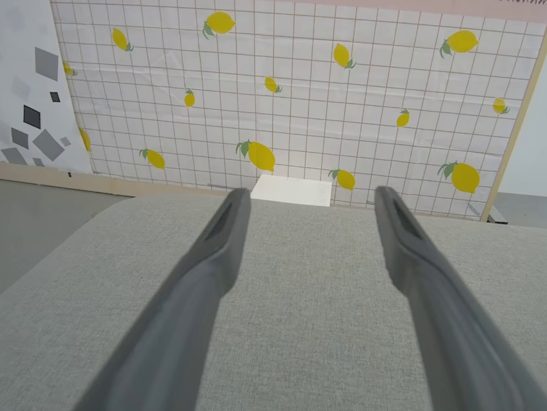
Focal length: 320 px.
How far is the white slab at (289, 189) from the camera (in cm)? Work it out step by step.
Real size ≈ 20.7 cm
Endpoints: (255, 186), (330, 194)
Size in the image = √((330 - 255)² + (194 - 186)²) = 75 px
Distance from the camera = focal length · real size / size in the image = 320 · 20.7 / 75 = 88.3 cm
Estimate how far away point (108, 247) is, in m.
0.34
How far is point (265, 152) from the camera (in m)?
0.91
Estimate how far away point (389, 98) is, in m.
0.80
